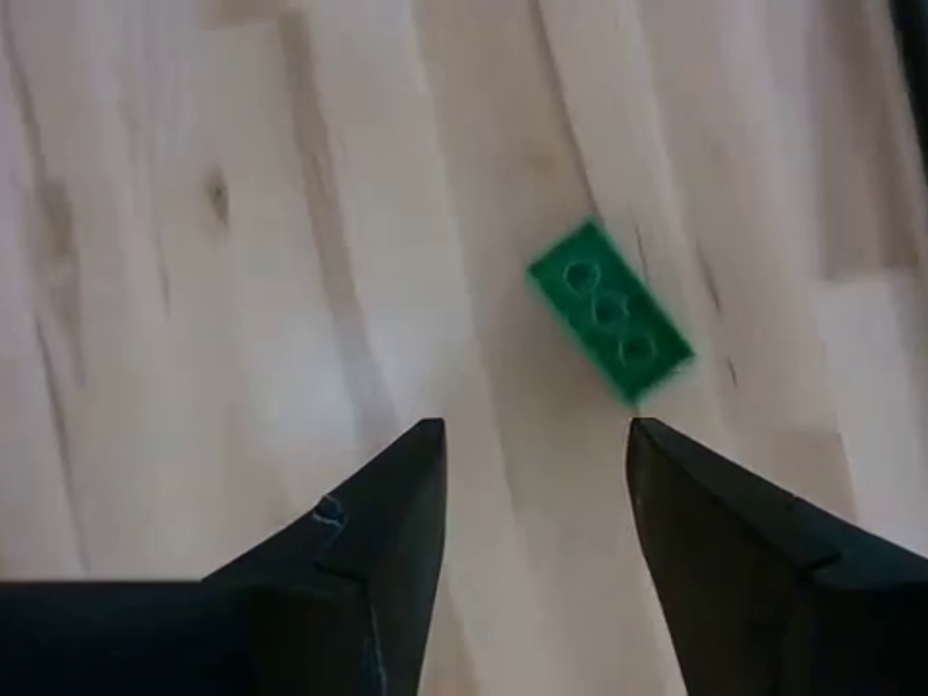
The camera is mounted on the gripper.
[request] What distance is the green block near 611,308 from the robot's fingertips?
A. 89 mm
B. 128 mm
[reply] B.
